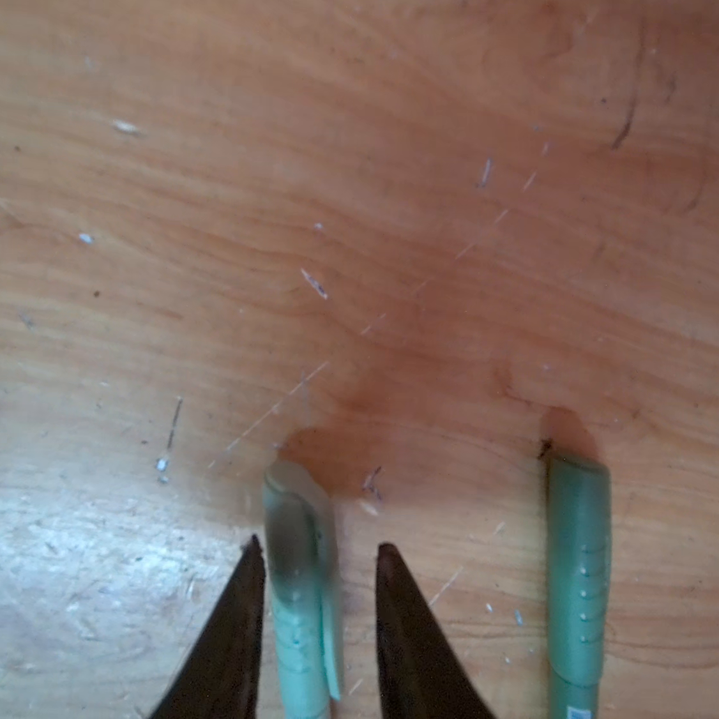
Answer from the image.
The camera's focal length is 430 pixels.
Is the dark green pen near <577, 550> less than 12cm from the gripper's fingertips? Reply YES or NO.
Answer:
YES
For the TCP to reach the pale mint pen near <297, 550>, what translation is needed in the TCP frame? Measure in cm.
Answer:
Left: 0.4cm / up: 0.0cm / forward: 0.4cm
